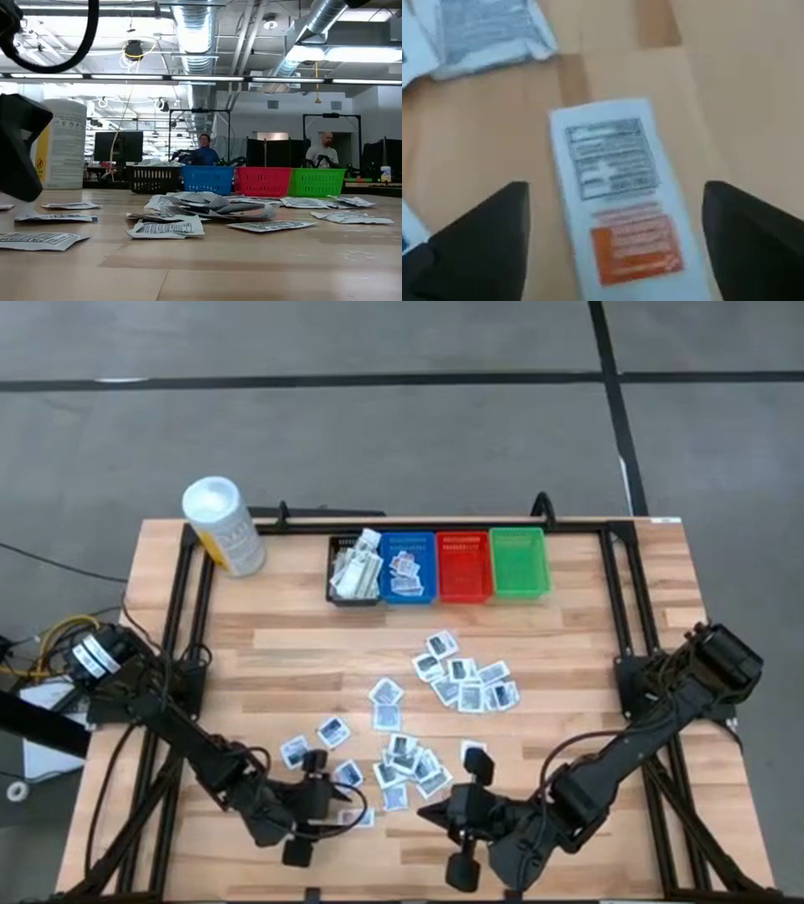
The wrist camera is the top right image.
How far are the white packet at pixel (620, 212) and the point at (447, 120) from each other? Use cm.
5.8
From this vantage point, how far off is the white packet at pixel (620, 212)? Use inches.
5.2
